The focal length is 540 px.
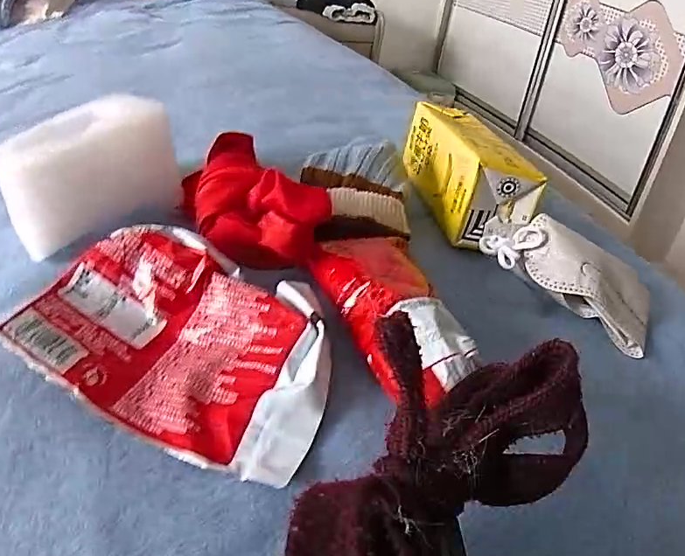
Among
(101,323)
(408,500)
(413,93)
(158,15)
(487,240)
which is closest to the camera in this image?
(408,500)

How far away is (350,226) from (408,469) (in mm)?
151

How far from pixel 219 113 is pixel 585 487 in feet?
1.28

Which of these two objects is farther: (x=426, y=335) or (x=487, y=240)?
(x=487, y=240)

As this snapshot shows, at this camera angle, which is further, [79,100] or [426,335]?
[79,100]

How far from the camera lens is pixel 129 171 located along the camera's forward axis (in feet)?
0.79

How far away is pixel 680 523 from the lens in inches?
5.60

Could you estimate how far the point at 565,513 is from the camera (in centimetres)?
14.4

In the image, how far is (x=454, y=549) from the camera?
93 millimetres

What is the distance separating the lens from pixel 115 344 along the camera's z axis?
0.19m

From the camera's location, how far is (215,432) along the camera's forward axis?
15.8cm

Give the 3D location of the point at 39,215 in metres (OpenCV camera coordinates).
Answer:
(-0.137, -0.036, 0.217)

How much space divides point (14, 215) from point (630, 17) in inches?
63.78

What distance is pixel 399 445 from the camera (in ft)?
0.37

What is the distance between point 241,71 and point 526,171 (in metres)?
0.40

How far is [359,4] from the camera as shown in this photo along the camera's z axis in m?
1.67

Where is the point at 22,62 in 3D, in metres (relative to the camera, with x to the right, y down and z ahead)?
(-0.482, -0.355, 0.668)

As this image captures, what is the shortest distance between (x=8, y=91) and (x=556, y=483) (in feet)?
2.21

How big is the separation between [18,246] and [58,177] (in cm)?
6.0

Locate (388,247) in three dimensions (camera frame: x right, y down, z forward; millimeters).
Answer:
(19, -13, 226)

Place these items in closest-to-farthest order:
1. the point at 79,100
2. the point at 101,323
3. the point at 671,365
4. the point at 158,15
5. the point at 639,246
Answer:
the point at 101,323 → the point at 671,365 → the point at 79,100 → the point at 158,15 → the point at 639,246

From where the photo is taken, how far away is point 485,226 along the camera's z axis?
264mm
